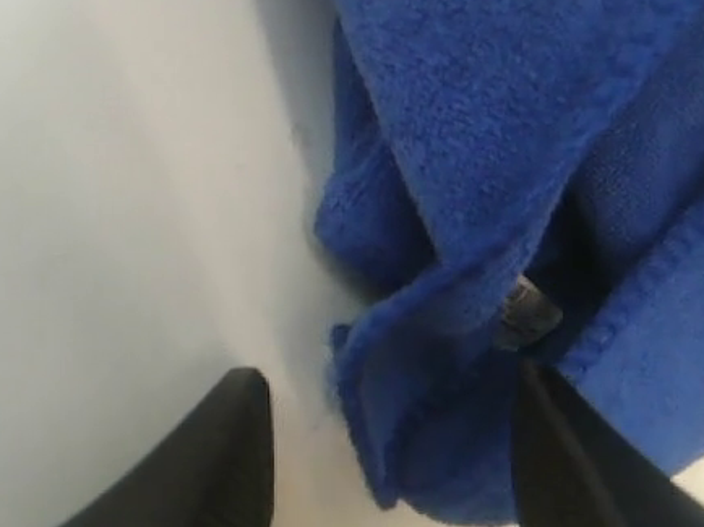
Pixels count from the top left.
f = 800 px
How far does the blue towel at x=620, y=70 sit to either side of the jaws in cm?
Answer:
2.8 right
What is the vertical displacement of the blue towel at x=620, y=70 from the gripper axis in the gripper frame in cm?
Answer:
5.4 up
